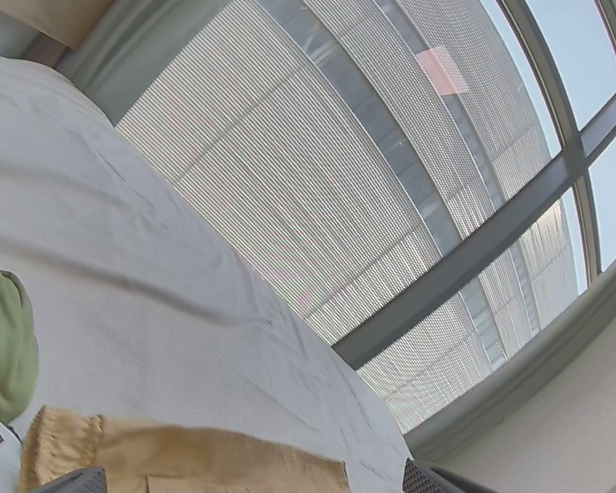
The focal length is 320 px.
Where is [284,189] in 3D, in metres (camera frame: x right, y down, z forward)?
(-0.084, -0.212, 1.188)

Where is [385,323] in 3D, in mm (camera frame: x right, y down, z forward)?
(368, 346, 1452)

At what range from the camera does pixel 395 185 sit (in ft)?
4.318

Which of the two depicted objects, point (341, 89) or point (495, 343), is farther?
point (495, 343)

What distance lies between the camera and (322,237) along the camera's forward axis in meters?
1.288

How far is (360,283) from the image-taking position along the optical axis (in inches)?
55.44

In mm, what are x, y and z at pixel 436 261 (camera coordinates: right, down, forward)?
(612, 58, 1502)

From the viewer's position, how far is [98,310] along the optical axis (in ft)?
0.887

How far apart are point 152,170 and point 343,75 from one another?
0.749m

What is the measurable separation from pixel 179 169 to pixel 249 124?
285 millimetres

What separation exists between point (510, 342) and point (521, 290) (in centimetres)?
34.5

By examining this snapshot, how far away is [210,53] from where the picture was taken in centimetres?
98.5

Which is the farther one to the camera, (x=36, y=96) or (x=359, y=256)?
(x=359, y=256)

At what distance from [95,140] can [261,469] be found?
2.388 ft

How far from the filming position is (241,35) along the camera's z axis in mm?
999

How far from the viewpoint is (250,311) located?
2.288ft

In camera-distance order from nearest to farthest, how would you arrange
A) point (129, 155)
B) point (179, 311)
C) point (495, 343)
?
point (179, 311) < point (129, 155) < point (495, 343)

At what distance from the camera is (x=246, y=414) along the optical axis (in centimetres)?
36.6

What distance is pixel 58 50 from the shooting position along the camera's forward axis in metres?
0.714

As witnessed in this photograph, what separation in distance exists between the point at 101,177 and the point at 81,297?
33.1 centimetres

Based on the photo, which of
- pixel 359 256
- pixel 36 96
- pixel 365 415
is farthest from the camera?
pixel 359 256

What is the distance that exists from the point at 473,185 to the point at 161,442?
1580mm

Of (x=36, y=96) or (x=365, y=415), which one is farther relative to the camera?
(x=365, y=415)
